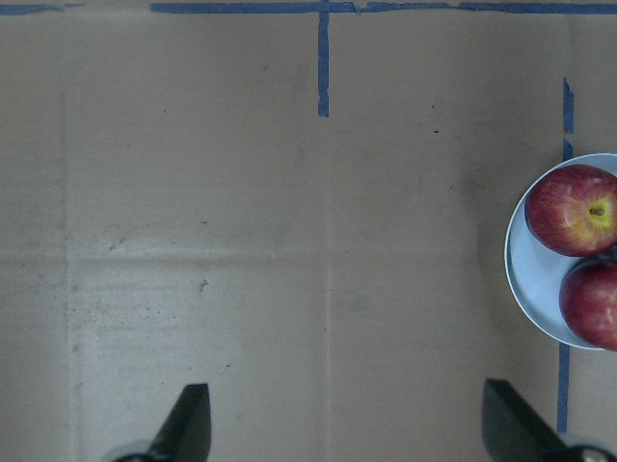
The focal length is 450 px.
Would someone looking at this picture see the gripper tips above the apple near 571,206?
No.
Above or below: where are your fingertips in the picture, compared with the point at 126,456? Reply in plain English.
The fingertips appear above the point at 126,456 in the picture.
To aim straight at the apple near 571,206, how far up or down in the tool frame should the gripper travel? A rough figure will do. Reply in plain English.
Move 2 inches up.
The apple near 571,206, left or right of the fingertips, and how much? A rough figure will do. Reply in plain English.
I'd say 8 inches right.
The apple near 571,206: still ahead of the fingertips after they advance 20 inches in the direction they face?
No.
